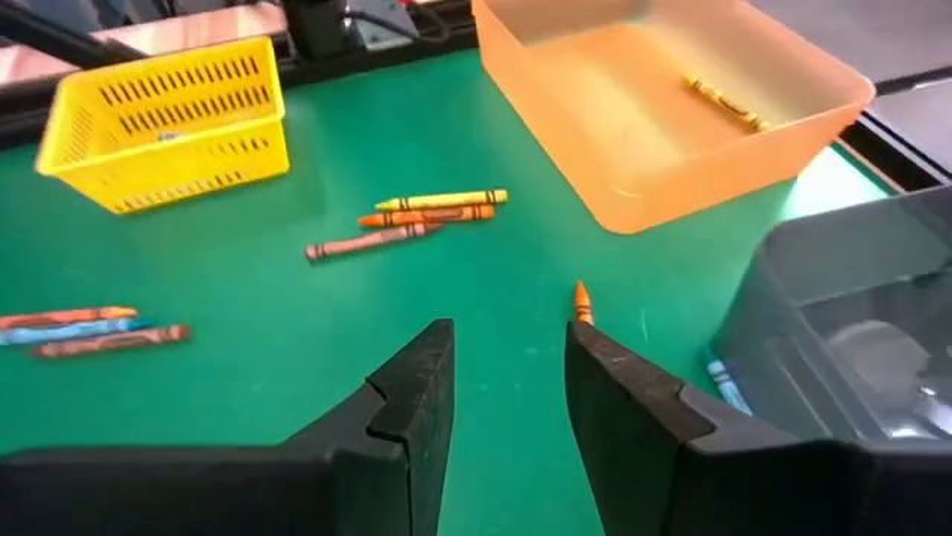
Moving a pointer rightward across the image, is the brown crayon at (176, 332) reached after the yellow crayon at (494, 195)?
1. yes 2. no
2. no
Mirror the photo across its vertical centre line. From the orange crayon at (100, 313), which way is the yellow crayon at (494, 195) now, left or right?
1. right 2. left
2. left
If the gripper swept sideways toward the brown crayon at (176, 332), which of its sides, left or right, would the gripper reach last, as seen from the camera?
1. left 2. right
1. left
In the camera image, with column numbers increasing leftward, does the orange crayon at (100, 313) have a smaller or larger column number than the gripper?
1. larger 2. smaller
1. larger
